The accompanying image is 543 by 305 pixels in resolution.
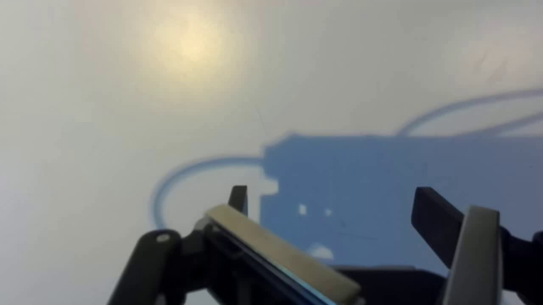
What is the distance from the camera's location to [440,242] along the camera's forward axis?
0.137 meters

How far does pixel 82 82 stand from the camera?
23.8cm

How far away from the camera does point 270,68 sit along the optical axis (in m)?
0.235

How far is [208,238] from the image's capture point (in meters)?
0.107

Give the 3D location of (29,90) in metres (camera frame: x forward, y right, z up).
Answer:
(0.240, -0.188, 0.049)

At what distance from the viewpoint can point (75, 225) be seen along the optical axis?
263 mm

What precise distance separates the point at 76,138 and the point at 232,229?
202 mm

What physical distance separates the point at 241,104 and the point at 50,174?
0.166 meters

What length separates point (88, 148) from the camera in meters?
0.249

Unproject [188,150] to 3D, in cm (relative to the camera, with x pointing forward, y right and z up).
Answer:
(24.8, -6.8, 0.3)

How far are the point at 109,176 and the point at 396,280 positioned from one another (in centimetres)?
23.6

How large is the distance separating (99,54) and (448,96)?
0.267 m

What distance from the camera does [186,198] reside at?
25.7 centimetres

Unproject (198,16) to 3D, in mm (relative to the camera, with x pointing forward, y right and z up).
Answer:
(228, -55, 101)

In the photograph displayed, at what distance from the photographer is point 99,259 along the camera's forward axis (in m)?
0.269

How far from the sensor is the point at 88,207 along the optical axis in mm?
259

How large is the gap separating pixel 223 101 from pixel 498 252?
19.3cm

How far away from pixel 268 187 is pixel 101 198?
0.139m
